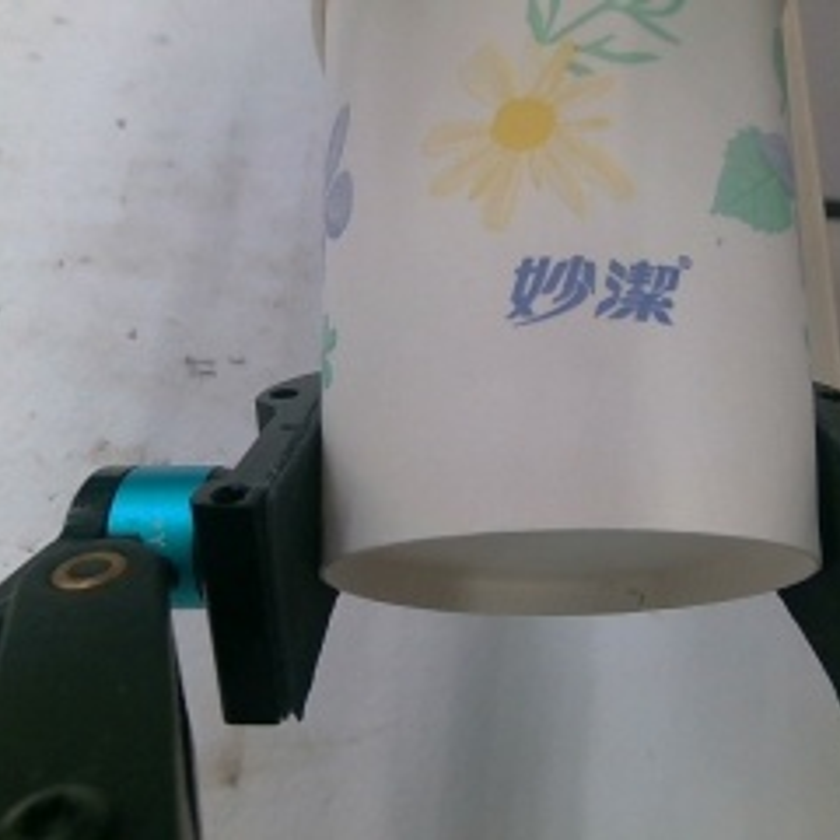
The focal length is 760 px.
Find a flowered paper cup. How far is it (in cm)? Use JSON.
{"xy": [565, 295], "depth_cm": 6.2}
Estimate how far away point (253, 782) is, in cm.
16.8
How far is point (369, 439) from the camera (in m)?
0.07
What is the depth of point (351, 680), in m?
0.17
